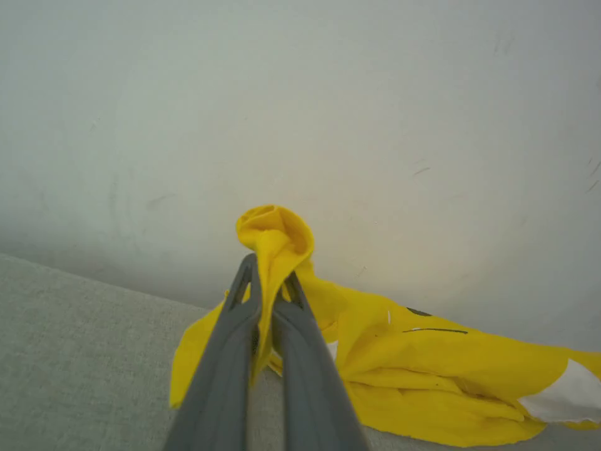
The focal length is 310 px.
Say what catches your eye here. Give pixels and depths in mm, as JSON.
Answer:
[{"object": "garment", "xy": [441, 369], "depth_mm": 239}]

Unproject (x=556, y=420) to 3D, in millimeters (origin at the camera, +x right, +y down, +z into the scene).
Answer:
(219, 167, 272)

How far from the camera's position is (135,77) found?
0.211 meters

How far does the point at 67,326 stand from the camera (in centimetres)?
15.5

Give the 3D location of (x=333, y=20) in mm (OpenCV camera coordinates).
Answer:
(22, -137, 202)

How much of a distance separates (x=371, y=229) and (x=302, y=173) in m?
0.094

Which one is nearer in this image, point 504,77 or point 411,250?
point 504,77

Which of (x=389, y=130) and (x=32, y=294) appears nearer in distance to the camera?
(x=32, y=294)

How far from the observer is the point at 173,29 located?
0.196 meters

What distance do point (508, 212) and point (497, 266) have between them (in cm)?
7.6

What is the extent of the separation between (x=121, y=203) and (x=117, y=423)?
0.195 m

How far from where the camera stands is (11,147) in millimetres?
232

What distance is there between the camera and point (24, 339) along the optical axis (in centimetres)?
13.8

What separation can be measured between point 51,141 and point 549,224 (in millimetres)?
471

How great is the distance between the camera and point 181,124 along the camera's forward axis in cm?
23.5

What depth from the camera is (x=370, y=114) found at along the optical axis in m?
0.243

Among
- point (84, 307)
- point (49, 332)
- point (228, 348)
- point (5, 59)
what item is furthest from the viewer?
point (5, 59)

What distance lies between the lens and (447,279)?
1.193ft
